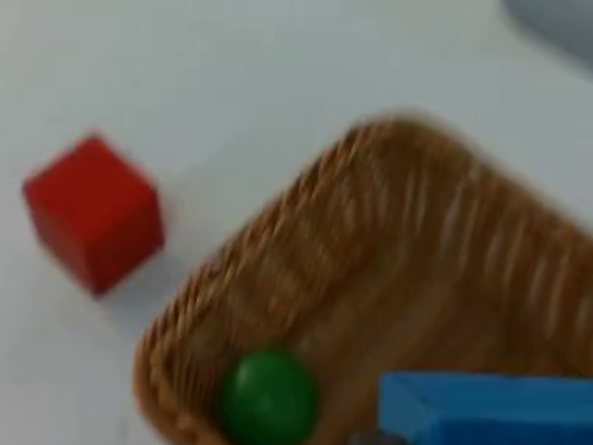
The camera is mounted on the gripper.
I need to know which of the spot at (x=375, y=35) and the spot at (x=259, y=283) is farther from the camera. The more distant is the spot at (x=375, y=35).
Which is at less depth: the spot at (x=194, y=313) or the spot at (x=110, y=96)? The spot at (x=194, y=313) sits closer.
Depth to the spot at (x=420, y=10), please. Maybe 61.6 centimeters.
Tell me the distance from the viewpoint to the spot at (x=173, y=364). Its depth is about 39.7 centimeters.
Let me know the depth of the spot at (x=581, y=136). Depth: 55.5 centimeters.
I want to know how far the spot at (x=581, y=136) is from the spot at (x=173, y=364). 28.7 centimeters or so.
